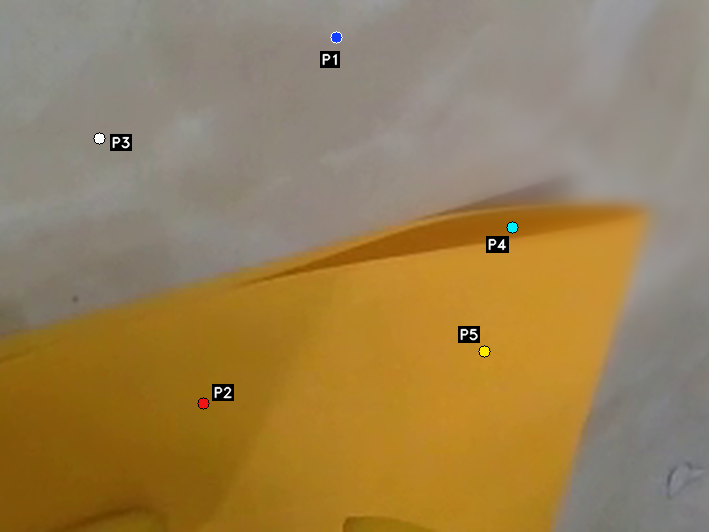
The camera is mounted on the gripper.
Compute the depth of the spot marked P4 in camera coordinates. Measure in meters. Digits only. 0.12
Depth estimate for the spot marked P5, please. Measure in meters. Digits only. 0.12
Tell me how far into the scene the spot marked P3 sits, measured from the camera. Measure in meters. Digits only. 0.07
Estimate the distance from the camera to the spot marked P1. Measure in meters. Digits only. 0.09
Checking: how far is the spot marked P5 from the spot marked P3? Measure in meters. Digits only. 0.06
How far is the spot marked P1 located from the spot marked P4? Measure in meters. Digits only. 0.04
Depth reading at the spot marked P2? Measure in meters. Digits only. 0.09
